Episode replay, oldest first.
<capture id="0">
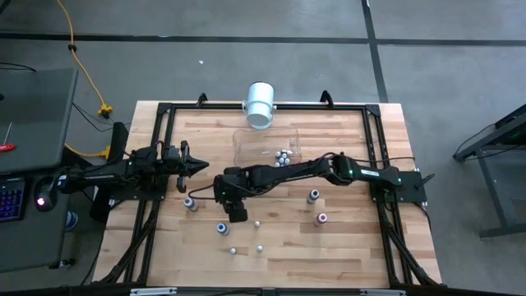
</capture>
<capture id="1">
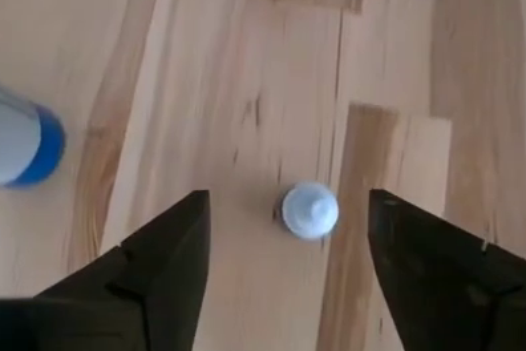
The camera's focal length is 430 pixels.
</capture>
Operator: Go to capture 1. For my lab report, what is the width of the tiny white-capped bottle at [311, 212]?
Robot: It measures about 2.0 cm.
